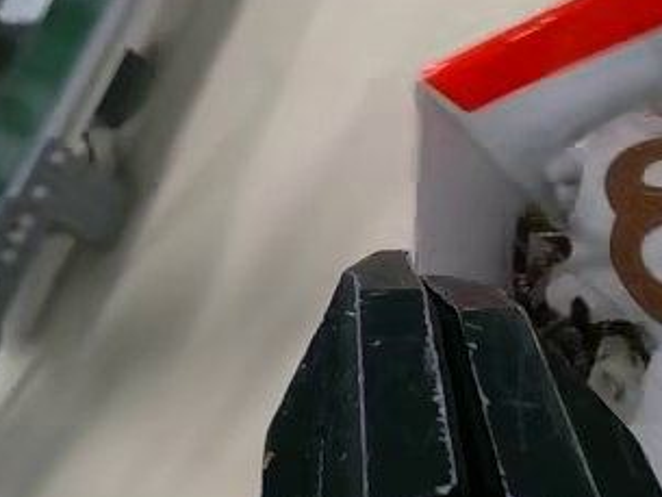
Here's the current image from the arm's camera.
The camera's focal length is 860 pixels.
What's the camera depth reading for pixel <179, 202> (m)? Approx. 0.487 meters.
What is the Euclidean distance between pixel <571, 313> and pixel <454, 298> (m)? Approx. 0.130 meters.
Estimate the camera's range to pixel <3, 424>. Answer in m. Approx. 0.486 meters.
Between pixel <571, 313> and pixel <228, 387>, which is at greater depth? Pixel <228, 387>.
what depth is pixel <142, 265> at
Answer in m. Approx. 0.479 meters.
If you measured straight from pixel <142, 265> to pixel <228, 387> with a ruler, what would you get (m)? Approx. 0.124 meters.
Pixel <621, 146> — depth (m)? Approx. 0.210 meters.
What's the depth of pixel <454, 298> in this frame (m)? Approx. 0.080 meters.
